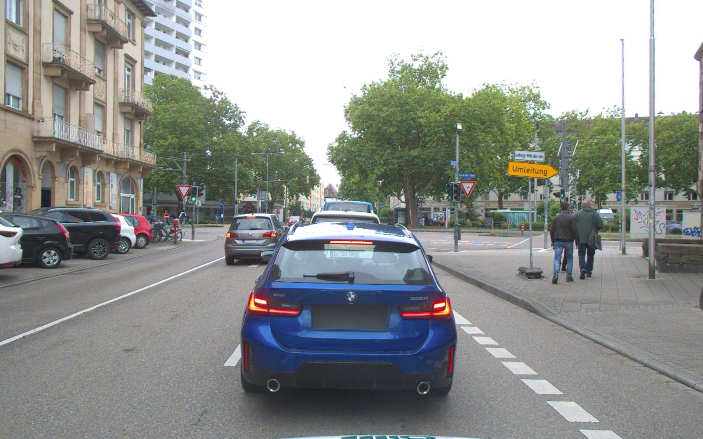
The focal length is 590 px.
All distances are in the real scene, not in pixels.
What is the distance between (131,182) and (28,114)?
572 inches

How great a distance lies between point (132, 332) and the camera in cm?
791

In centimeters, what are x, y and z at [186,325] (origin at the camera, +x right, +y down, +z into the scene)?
(-229, 141, 828)

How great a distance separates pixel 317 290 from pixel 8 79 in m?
27.1

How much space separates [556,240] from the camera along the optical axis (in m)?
13.2

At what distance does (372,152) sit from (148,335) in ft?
208

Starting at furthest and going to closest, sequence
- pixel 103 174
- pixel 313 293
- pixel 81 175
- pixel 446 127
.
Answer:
1. pixel 446 127
2. pixel 103 174
3. pixel 81 175
4. pixel 313 293

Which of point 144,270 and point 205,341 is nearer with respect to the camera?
point 205,341

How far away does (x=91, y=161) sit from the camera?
3323 centimetres

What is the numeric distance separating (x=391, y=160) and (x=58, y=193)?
143 feet

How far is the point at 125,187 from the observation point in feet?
133

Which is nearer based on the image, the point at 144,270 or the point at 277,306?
the point at 277,306

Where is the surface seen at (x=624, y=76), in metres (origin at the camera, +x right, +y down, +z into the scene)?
(10.41, -5.19, 22.49)

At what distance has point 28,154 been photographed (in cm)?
2741

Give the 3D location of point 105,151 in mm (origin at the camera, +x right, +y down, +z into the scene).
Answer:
(-15162, -4001, 36676)

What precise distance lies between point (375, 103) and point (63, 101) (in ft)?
146

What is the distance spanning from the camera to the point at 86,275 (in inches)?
636

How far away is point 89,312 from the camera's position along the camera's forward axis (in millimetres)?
9700

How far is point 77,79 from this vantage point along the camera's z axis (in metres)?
31.2

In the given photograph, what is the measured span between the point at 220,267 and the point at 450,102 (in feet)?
180

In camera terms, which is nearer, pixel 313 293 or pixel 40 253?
pixel 313 293

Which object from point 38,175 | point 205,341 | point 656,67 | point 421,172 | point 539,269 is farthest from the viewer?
point 421,172

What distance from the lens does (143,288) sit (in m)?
12.9
